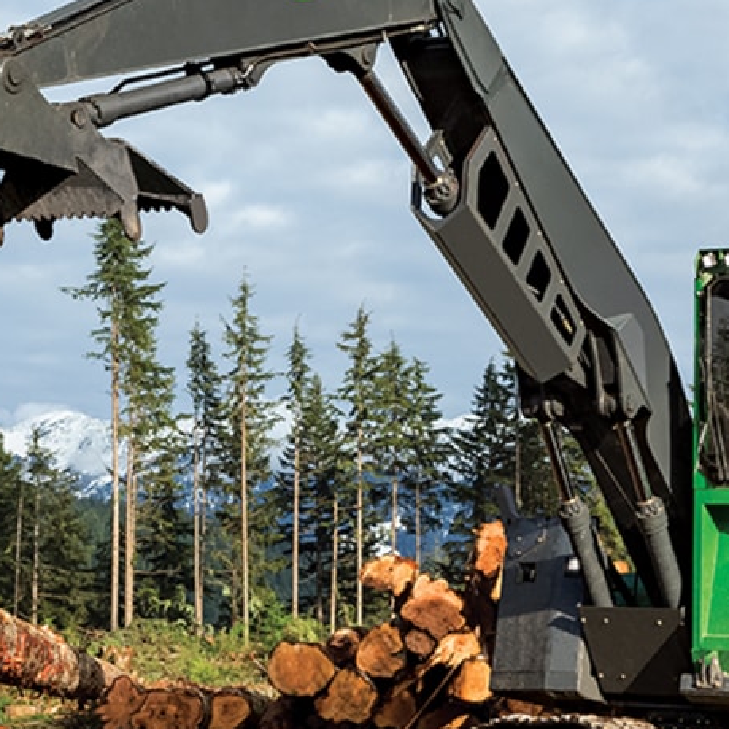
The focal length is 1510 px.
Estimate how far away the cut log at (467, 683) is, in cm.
1085.2
